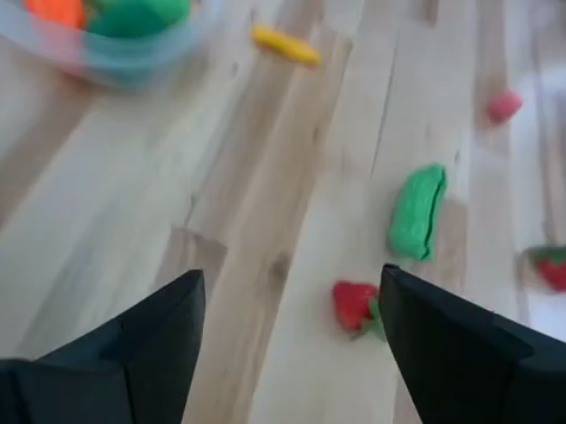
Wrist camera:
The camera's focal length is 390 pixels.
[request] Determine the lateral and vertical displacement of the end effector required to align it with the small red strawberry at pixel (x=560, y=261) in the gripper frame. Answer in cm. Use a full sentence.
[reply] The gripper should go 22.5 cm to the right and 7.6 cm down.
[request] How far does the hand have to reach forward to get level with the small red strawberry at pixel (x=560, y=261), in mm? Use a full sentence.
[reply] The along-axis distance from the fingertips to the small red strawberry at pixel (x=560, y=261) works out to 168 mm.
